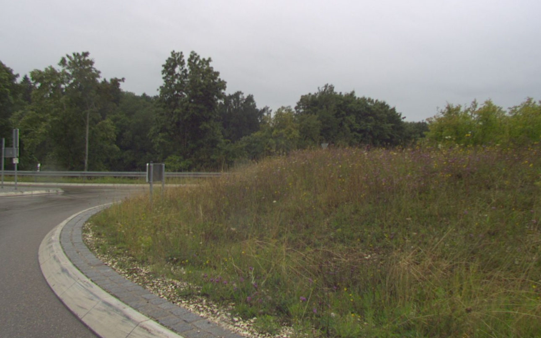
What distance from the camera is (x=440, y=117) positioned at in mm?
13211

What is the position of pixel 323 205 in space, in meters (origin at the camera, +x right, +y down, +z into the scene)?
(0.91, 0.61, 7.42)

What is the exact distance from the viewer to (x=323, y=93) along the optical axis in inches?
2176

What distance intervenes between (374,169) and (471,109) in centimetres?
533

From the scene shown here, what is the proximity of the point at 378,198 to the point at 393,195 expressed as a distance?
0.26 meters

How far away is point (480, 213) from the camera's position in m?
4.95

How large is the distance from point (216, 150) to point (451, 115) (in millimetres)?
33456

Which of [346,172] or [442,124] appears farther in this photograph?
[442,124]

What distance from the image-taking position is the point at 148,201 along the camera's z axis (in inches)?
418

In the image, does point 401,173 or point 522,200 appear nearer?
point 522,200

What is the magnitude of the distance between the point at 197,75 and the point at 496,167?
106 ft

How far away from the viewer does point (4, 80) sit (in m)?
42.0

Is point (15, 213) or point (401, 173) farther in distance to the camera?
point (15, 213)

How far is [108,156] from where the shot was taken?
4469 centimetres

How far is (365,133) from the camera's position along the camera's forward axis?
61295 mm

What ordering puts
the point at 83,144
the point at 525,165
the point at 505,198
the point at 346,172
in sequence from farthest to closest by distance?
the point at 83,144 → the point at 346,172 → the point at 525,165 → the point at 505,198

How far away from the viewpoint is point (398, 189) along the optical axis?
6768 mm

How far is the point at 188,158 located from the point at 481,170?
33539 mm

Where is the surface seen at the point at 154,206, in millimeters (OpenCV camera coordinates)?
(-2837, 897, 10060)

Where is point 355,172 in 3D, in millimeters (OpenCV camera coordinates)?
(1569, 65, 7919)

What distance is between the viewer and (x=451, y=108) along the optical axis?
1289cm

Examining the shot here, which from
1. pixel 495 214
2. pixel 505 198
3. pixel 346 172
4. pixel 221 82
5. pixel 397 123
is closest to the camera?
pixel 495 214

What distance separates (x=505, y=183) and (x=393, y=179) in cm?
160
